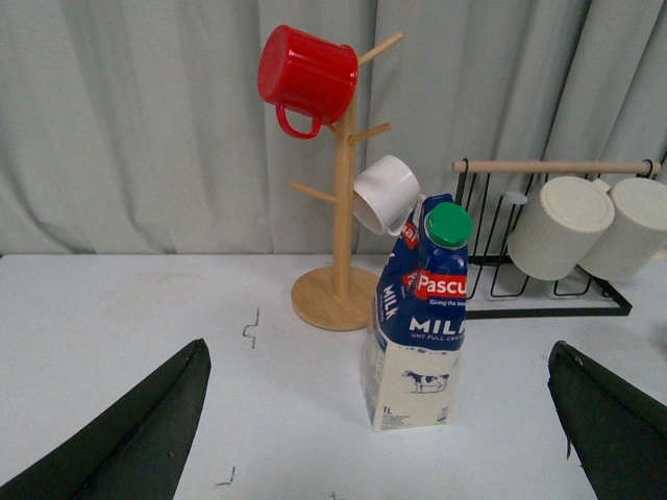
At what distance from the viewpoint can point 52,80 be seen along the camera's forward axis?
1.494 ft

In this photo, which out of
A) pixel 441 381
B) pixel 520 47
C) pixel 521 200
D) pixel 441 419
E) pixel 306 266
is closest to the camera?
pixel 441 381

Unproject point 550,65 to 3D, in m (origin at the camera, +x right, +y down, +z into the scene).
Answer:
(0.254, -0.223, 0.481)

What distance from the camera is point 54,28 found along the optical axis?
0.43 m

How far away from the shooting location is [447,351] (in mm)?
310

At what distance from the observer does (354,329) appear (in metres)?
0.48

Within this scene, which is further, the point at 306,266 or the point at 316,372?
the point at 306,266

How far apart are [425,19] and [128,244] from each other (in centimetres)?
49.1

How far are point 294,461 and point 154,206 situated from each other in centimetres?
38.9

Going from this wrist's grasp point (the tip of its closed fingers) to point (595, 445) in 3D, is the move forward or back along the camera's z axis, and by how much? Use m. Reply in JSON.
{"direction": "back", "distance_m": 0.018}

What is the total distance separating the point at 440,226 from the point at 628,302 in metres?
0.43

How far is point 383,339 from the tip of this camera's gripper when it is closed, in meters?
0.23

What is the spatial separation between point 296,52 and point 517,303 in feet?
1.32

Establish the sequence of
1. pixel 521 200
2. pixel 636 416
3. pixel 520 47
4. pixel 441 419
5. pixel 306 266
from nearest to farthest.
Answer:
pixel 636 416 < pixel 441 419 < pixel 521 200 < pixel 520 47 < pixel 306 266

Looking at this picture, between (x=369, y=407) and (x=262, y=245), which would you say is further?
(x=262, y=245)

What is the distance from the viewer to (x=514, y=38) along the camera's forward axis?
18.27 inches

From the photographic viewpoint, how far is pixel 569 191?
43.2 centimetres

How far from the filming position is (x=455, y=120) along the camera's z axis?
512mm

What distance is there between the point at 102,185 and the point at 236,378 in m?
0.32

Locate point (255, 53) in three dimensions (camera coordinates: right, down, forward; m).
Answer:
(-0.086, -0.225, 0.459)

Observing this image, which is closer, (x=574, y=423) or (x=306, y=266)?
(x=574, y=423)

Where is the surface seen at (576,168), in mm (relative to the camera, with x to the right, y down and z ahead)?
(282, -102, 478)

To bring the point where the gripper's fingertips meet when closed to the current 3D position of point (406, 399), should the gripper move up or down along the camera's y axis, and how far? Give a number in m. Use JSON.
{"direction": "down", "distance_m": 0.099}

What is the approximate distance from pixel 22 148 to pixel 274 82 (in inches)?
14.64

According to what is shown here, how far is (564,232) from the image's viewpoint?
0.42m

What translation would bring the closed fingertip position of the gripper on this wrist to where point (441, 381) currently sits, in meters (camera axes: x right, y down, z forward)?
(0.078, 0.079, 0.231)

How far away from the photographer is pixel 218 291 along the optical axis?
0.55m
